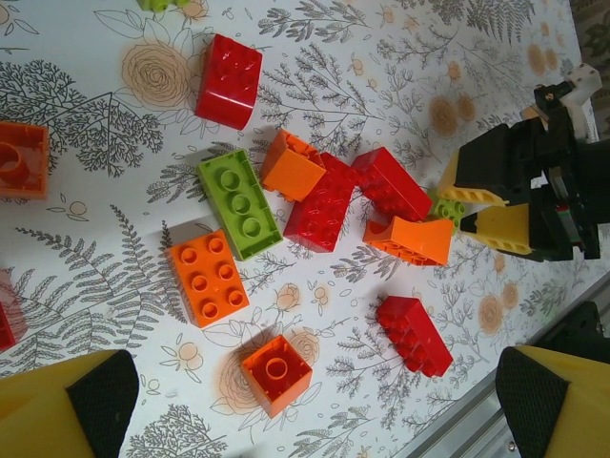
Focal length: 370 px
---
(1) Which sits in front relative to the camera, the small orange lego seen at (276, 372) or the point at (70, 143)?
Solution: the point at (70, 143)
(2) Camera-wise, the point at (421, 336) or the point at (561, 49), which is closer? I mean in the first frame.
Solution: the point at (421, 336)
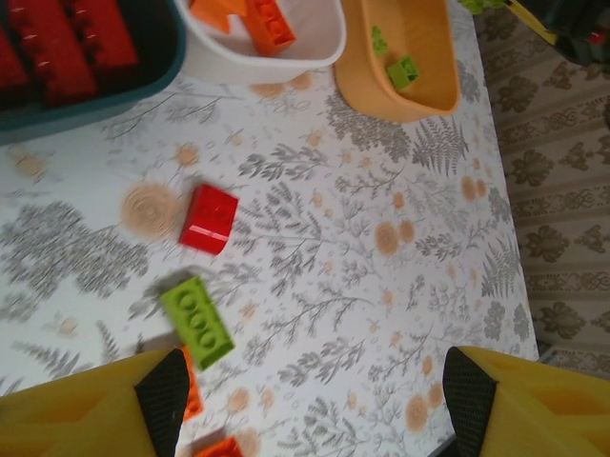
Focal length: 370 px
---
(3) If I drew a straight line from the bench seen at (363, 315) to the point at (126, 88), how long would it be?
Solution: approximately 296 mm
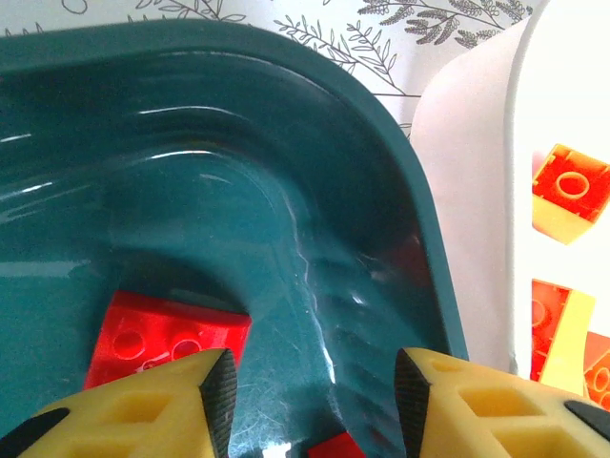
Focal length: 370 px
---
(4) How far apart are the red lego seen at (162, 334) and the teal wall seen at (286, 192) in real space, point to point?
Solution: approximately 60 mm
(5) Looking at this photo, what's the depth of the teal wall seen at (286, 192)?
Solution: approximately 130 mm
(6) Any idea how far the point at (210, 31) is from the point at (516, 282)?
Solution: approximately 98 mm
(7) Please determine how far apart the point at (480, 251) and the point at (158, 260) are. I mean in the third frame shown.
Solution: approximately 105 mm
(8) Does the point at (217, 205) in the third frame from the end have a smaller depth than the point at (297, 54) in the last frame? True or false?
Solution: false
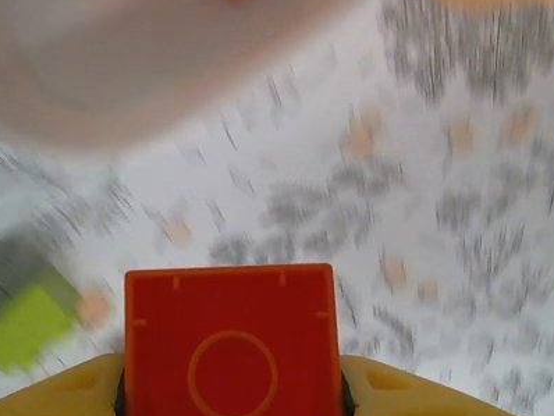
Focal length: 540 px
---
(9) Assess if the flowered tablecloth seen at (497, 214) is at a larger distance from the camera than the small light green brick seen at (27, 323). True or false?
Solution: true
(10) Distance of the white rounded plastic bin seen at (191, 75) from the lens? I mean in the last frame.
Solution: approximately 224 mm
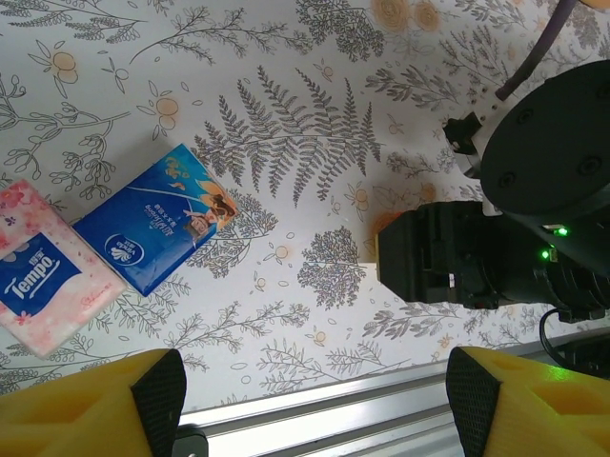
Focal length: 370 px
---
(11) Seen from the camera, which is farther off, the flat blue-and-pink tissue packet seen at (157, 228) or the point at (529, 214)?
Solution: the flat blue-and-pink tissue packet seen at (157, 228)
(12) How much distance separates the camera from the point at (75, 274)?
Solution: approximately 186 mm
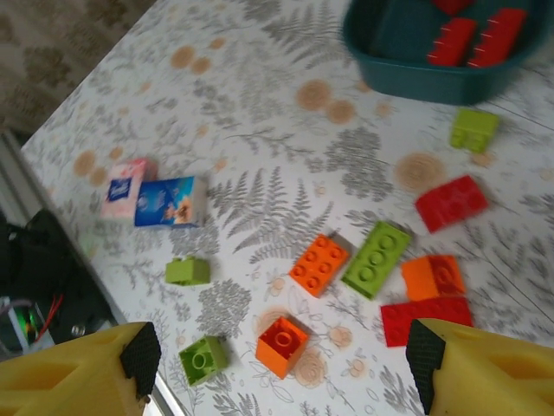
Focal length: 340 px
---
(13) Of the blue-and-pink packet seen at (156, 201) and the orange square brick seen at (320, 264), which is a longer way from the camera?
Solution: the blue-and-pink packet
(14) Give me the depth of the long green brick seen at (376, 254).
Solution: approximately 290 mm
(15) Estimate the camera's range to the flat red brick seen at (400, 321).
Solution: approximately 258 mm
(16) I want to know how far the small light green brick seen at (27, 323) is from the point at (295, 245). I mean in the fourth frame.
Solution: approximately 114 mm
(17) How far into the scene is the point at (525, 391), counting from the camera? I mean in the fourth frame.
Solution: approximately 272 mm
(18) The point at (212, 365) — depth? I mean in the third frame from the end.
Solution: approximately 75 mm
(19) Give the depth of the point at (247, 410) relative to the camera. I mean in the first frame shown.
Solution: approximately 233 mm
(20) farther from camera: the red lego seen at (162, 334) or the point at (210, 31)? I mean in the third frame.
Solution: the red lego seen at (162, 334)
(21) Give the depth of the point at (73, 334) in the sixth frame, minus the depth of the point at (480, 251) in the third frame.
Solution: 250 mm
